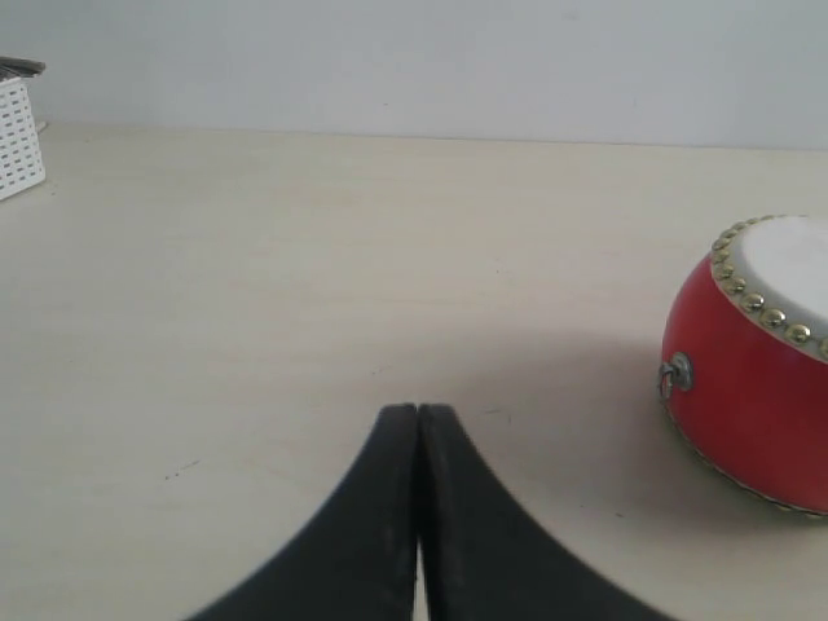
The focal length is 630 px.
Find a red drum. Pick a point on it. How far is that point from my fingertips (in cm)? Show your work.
Where the fingertips would meet: pixel (420, 451), depth ~ 12.0 cm
Red drum: pixel (743, 378), depth ~ 28.2 cm
Forward = object depth - fingertip depth = 28.2 - 12.0 = 16.2 cm
Right of the fingertips ~ 14.4 cm
Down from the fingertips ~ 1.1 cm
Distance = sqrt(forward**2 + right**2 + down**2) = sqrt(16.2**2 + 14.4**2 + 1.1**2) = 21.7 cm
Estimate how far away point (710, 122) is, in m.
0.66
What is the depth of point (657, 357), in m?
0.40
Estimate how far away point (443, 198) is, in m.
0.56
